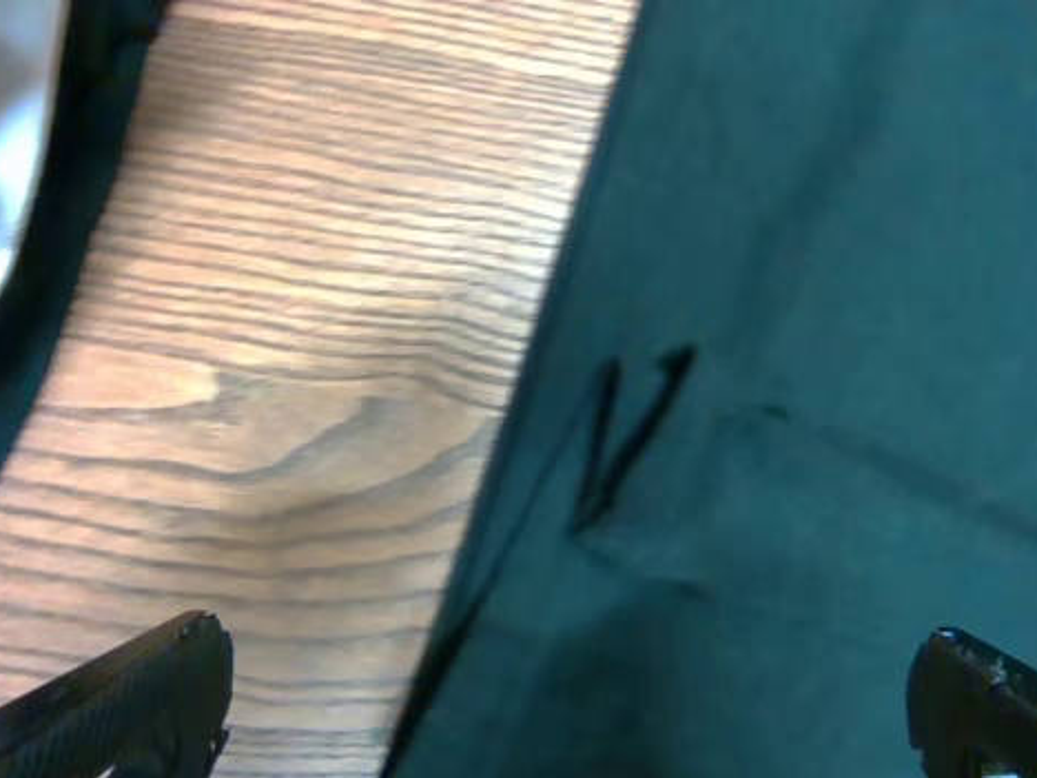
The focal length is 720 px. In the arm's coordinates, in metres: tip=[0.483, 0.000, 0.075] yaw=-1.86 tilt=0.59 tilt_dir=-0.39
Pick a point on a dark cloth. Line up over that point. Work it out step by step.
Dark cloth: at (925, 231)
Where the gripper would land: (548, 581)
Offset right in the picture ~ 0.099 m
Offset up in the picture ~ 0.092 m
Picture right, in the arm's axes = (cos(yaw), sin(yaw)) = (cos(-1.86), sin(-1.86)) = (-0.285, -0.958)
Picture up, in the arm's axes = (-sin(yaw), cos(yaw)) = (0.958, -0.285)
Move = offset right * picture right + offset up * picture up = 0.099 * (-0.285, -0.958) + 0.092 * (0.958, -0.285) = (0.060, -0.121) m
Goal = tip + move = (0.483, 0.000) + (0.060, -0.121) = (0.543, -0.121) m
Distance to move = sqrt(0.060**2 + (-0.121)**2) = 0.135 m
Lined up before moving (within 0.02 m)? 0.135 >= 0.02, so no
